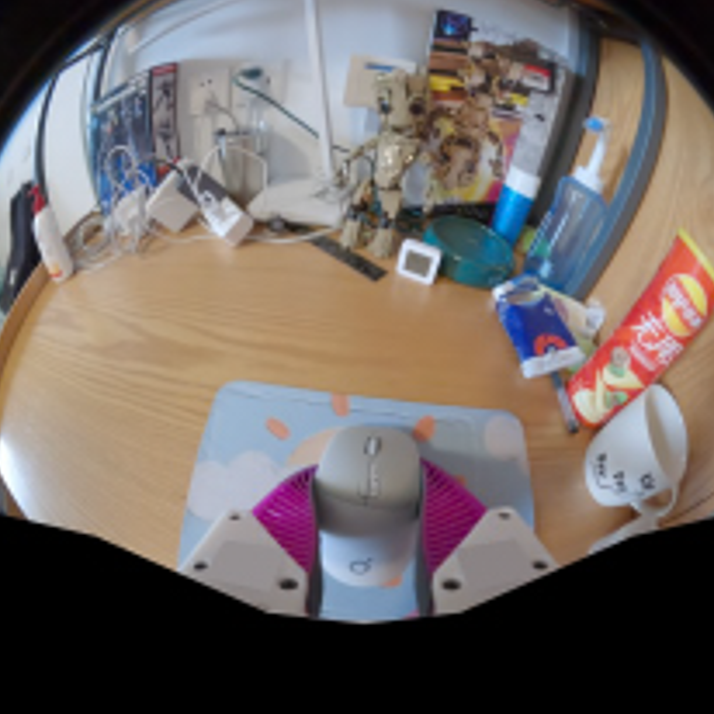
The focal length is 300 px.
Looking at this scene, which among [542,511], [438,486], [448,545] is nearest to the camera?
[448,545]

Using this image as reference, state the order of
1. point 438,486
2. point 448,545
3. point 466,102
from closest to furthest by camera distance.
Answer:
point 448,545
point 438,486
point 466,102

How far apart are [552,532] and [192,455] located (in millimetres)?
293

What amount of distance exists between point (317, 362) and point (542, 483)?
0.222 m

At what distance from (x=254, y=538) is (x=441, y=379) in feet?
0.691

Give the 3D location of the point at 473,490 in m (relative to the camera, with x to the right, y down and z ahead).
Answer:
(0.086, 0.100, 0.198)

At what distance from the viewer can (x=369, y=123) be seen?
0.348m

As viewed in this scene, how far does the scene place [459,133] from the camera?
0.302m

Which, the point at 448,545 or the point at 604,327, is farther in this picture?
the point at 604,327

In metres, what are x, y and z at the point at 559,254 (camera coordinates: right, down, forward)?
(0.261, -0.131, 0.310)

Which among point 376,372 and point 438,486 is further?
point 376,372

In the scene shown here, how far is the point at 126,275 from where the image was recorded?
31.2cm

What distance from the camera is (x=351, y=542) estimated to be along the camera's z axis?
0.128m

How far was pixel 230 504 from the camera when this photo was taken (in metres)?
0.179

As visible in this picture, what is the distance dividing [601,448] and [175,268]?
0.503 metres

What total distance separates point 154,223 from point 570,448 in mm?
612

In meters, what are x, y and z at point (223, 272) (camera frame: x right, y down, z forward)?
(-0.157, -0.099, 0.322)

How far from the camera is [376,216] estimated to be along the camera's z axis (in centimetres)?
33.6

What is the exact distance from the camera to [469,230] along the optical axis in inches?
14.22

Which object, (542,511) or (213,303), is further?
(213,303)

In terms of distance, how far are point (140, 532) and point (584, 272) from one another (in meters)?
0.531

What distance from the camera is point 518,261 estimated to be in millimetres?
384

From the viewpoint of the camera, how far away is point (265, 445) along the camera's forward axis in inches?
8.22
